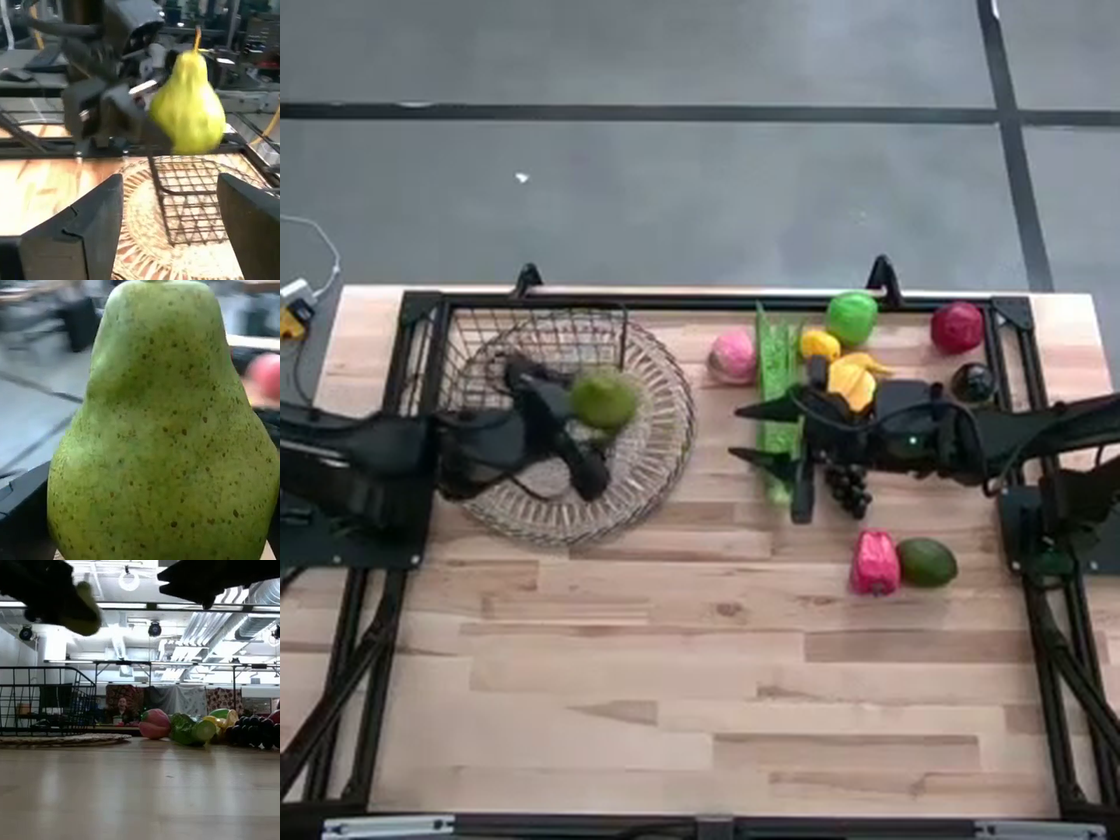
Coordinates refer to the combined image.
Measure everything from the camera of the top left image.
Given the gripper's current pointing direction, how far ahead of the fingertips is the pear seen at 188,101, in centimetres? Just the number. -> 8.6
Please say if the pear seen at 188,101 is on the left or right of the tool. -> right
